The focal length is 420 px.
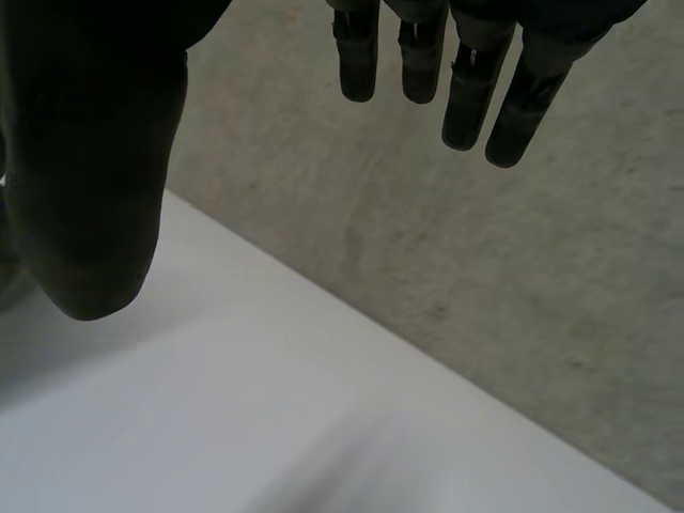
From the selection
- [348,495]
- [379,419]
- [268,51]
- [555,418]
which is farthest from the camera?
[268,51]

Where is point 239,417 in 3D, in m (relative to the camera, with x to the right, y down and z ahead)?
(-0.090, 0.151, 0.386)

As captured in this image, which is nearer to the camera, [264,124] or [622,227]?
[622,227]

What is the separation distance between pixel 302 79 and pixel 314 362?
0.495m

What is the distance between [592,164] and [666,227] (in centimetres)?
11.8

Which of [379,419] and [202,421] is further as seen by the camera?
[379,419]

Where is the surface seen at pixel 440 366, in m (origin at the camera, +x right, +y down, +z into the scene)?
(0.162, 0.178, 0.663)

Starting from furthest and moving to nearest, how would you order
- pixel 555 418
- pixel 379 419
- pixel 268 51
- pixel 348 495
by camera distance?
pixel 268 51, pixel 555 418, pixel 379 419, pixel 348 495

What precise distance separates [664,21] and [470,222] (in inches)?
13.03

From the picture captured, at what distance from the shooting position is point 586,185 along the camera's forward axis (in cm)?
56.0

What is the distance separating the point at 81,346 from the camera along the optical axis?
386 mm

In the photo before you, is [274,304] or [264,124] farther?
[264,124]

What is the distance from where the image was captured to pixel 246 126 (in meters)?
0.806

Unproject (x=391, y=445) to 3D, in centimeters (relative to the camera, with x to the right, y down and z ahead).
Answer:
(5.5, 19.9, 43.5)

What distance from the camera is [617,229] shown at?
1.801ft

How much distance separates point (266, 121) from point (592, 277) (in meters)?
0.595

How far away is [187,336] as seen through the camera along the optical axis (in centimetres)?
46.5

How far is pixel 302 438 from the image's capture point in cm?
39.3

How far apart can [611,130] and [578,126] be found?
0.128 ft

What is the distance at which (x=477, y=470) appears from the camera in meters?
0.452

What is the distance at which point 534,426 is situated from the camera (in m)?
0.604

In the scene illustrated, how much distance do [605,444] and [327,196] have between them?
558 millimetres

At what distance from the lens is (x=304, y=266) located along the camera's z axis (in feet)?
2.544
